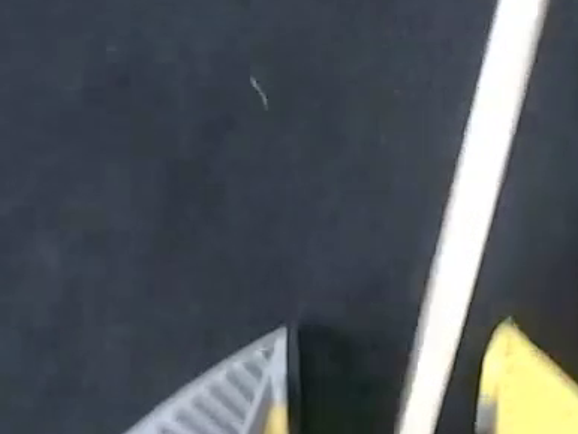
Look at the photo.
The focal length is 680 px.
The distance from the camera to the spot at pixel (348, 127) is 12.9 cm.
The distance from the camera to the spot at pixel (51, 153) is 13.3 cm.
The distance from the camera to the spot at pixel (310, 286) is 13.3 cm.
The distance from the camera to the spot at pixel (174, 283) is 13.4 cm.
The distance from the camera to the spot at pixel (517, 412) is 10.4 cm.
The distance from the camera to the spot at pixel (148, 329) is 13.5 cm.
